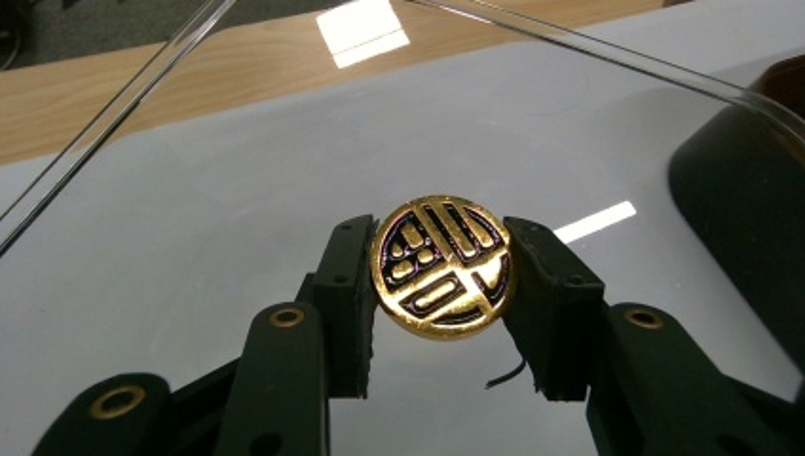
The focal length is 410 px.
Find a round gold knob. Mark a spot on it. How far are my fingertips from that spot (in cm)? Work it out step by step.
Where the fingertips would meet: at (437, 255), depth ≈ 11.4 cm
Round gold knob: at (443, 265), depth ≈ 9.0 cm
Forward = object depth - fingertip depth = 9.0 - 11.4 = -2.4 cm
Right of the fingertips ≈ -0.1 cm
Down from the fingertips ≈ 0.1 cm
Distance = √(forward² + right² + down²) = √((-2.4)² + (-0.1)² + 0.1²) = 2.4 cm
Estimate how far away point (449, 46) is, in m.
0.280
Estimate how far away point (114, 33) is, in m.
1.034
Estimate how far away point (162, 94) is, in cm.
24.5
